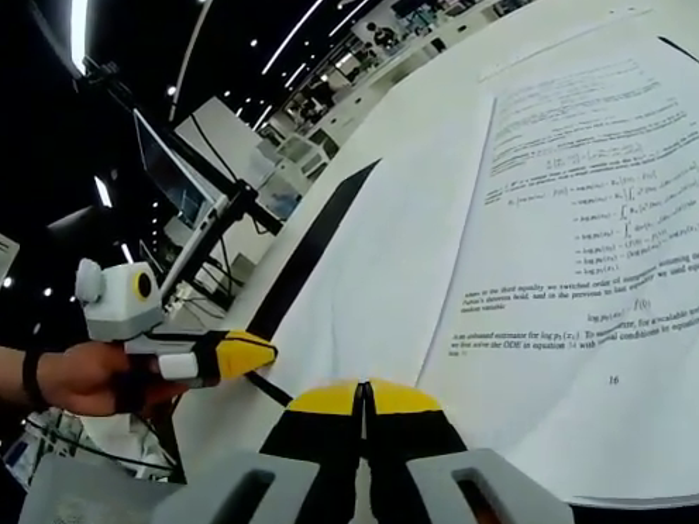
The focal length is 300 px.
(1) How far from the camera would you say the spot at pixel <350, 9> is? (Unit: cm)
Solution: 427.4 centimeters
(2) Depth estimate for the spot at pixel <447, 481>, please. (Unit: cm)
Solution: 4.9 centimeters
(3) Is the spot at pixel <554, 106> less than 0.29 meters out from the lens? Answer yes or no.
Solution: yes
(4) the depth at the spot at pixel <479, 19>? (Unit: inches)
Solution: 55.2 inches
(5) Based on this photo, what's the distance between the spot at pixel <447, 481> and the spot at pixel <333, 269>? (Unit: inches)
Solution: 8.5 inches
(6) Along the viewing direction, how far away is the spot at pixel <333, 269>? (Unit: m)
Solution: 0.259 meters
